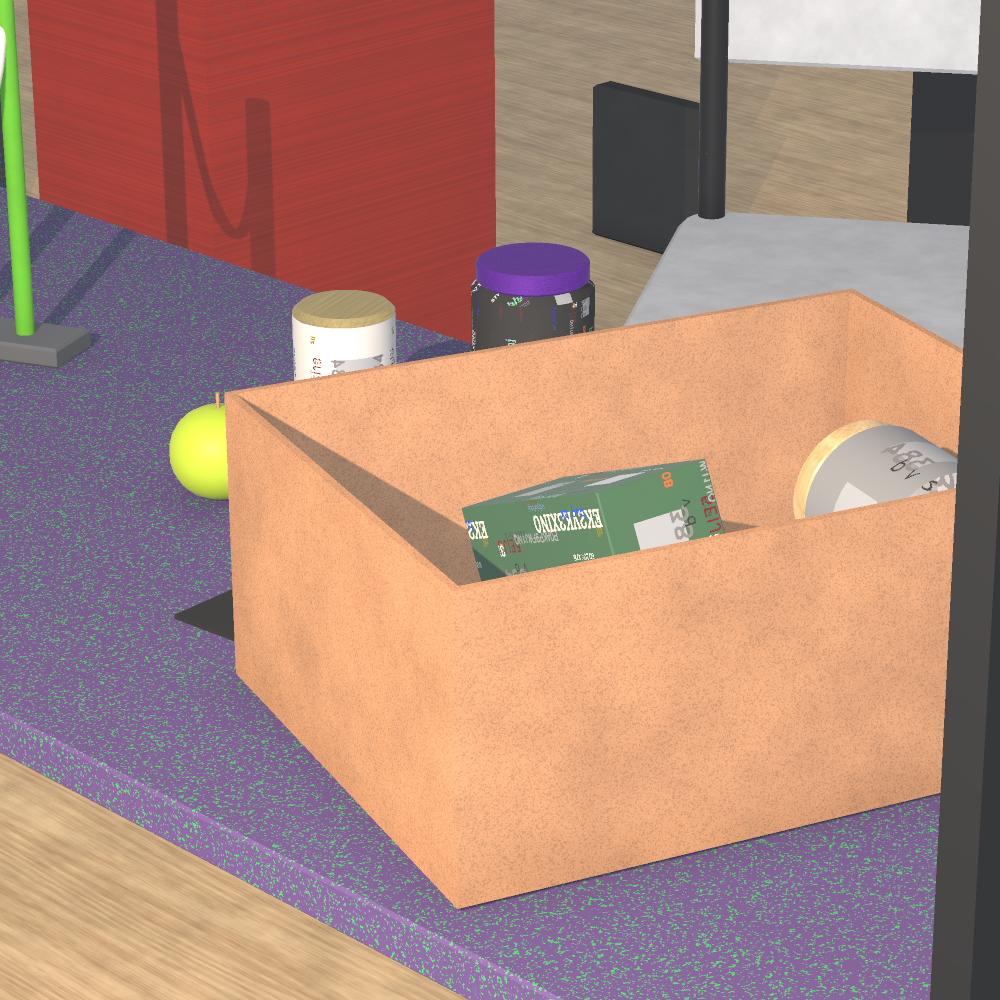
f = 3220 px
(1) Is the surface at (690, 703) nearer the camera than the surface at (747, 320) is?
[a] No
[b] Yes
Solution: b
(2) What's nearer the camera in this picture, the surface at (758, 70) or the surface at (831, 743)?
[a] the surface at (758, 70)
[b] the surface at (831, 743)
Solution: b
(3) Estimate the camera's range to the surface at (914, 611).
[a] 0.88 meters
[b] 1.64 meters
Solution: b
(4) Please tell me the depth of the surface at (474, 878) as seen from the camera.
[a] 0.73 meters
[b] 0.50 meters
[c] 1.07 meters
[d] 1.57 meters
Solution: d
(5) What's the camera's distance to the surface at (421, 534)?
[a] 1.25 meters
[b] 0.85 meters
[c] 0.58 meters
[d] 1.84 meters
Solution: d
(6) Measure how far the surface at (747, 320) and the surface at (758, 70) are from each other.
[a] 1.90 meters
[b] 3.82 meters
Solution: b
